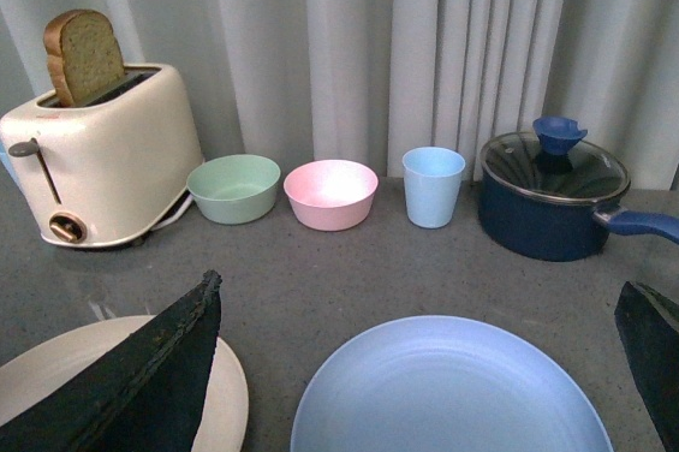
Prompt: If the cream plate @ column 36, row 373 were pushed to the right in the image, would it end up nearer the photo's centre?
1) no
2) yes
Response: 2) yes

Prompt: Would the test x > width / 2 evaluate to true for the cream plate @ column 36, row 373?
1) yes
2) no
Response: 2) no

